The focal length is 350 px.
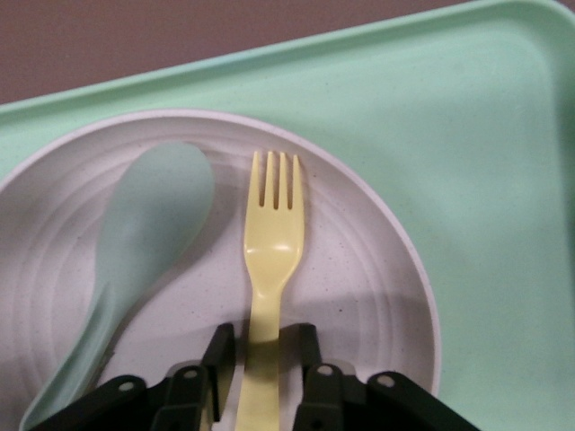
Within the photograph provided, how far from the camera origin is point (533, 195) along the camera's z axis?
15.3 centimetres

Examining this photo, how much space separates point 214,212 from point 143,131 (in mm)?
43

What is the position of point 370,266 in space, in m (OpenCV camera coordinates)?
(0.036, 0.022, 0.153)

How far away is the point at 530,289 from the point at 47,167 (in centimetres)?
21.2

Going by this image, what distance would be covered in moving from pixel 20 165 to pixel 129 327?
0.082 meters

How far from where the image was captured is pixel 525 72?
0.479 ft

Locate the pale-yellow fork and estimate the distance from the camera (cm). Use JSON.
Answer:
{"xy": [272, 242], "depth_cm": 14.5}

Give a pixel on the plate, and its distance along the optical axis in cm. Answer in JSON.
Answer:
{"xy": [369, 260], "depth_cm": 15.2}

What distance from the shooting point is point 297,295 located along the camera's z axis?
158 millimetres

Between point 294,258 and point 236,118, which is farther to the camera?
point 294,258

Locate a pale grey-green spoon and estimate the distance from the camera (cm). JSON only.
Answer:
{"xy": [153, 225], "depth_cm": 13.2}

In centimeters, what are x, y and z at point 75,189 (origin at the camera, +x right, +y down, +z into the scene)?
(-9.2, -1.2, 14.8)

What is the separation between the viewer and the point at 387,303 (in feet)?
0.503

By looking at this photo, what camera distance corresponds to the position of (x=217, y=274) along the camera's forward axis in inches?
6.19

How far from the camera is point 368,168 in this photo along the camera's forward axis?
15.3cm

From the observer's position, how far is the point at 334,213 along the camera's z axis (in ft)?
0.488

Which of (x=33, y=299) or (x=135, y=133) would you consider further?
(x=33, y=299)

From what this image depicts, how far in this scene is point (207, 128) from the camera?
0.134 meters

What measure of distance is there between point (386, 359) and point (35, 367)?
16.2cm
